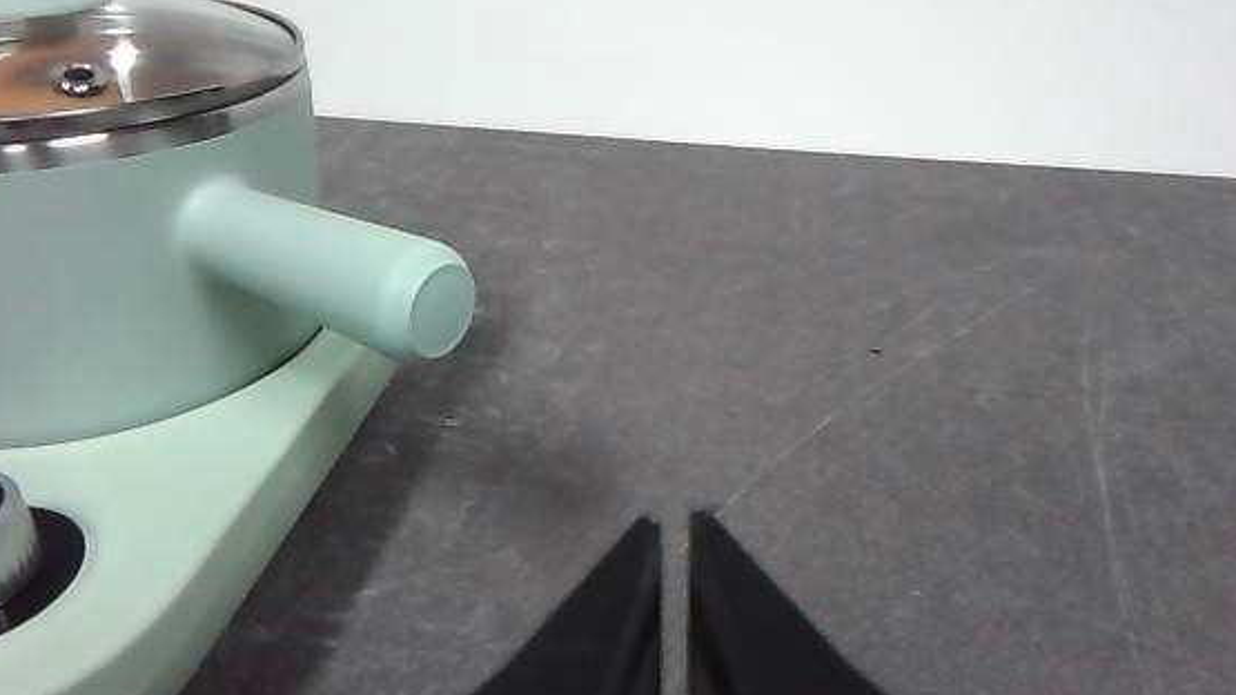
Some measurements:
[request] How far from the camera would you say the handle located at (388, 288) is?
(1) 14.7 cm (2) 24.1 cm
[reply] 2
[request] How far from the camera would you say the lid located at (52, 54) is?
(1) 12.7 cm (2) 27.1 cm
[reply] 2
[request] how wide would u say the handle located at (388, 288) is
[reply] 2.7 cm
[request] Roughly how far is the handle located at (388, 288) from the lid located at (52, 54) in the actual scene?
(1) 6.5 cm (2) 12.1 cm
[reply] 2
